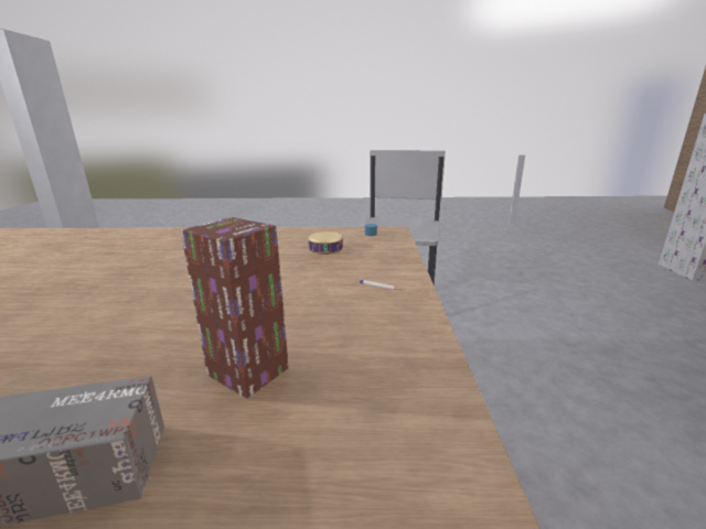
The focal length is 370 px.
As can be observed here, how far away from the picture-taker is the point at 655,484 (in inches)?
42.52

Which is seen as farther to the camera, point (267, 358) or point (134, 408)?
point (267, 358)

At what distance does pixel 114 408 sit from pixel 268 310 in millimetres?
167

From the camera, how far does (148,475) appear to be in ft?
1.087

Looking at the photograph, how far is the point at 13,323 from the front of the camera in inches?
23.30

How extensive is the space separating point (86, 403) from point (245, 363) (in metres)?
0.143

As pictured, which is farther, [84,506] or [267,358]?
[267,358]

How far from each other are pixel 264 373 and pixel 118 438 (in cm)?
16.8

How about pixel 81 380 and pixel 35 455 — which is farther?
pixel 81 380

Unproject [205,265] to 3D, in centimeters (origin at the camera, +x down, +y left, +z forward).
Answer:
(0.1, 15.4, 38.7)

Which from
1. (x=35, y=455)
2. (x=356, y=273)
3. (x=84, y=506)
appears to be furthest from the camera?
(x=356, y=273)

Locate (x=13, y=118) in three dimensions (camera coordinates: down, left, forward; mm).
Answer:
(-730, 1693, 1844)

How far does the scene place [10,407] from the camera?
32.2 cm

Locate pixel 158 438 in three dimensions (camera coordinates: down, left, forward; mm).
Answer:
(171, 192, 364)

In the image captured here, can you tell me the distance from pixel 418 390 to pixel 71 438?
331mm

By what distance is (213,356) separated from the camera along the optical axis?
438 millimetres

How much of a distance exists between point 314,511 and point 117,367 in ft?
1.105

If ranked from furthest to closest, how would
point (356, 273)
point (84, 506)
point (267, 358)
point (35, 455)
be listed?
point (356, 273), point (267, 358), point (84, 506), point (35, 455)

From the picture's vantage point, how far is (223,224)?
0.414 meters

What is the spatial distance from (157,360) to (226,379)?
126mm

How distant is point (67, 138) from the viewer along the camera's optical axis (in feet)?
6.822

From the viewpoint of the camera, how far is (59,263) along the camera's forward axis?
0.844 meters

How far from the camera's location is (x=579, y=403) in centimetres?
138.9
